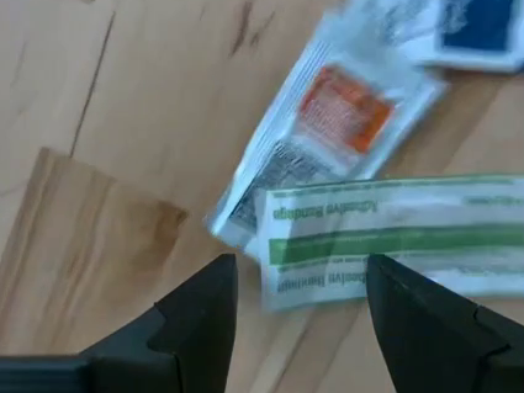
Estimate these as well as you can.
(1) fingertips to the green-striped strip packet at column 428, row 238, forward component along the approach axis only, in centimeters?
Solution: approx. 1.2 cm
(2) Give the lateral move that would center the gripper on the orange-marked packet at column 322, row 122. [centimeters]
Solution: 0.5 cm to the right
(3) Could you tell me how far to the left or right the green-striped strip packet at column 428, row 238 is from the fingers, in centimeters?
Solution: 3.8 cm to the right
(4) The orange-marked packet at column 322, row 122: does the gripper go up or down in its camera picture to point straight at it?
Solution: up
